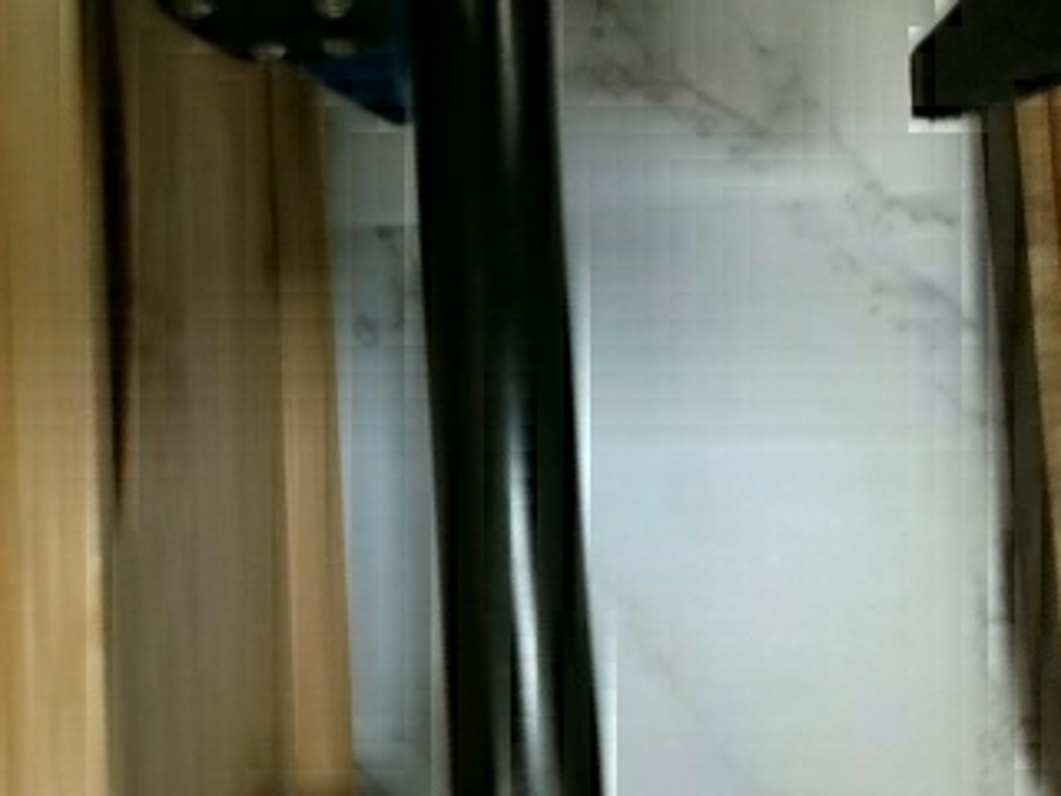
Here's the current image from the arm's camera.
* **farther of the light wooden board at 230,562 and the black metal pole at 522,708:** the light wooden board
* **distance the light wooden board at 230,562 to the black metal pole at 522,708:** 52mm
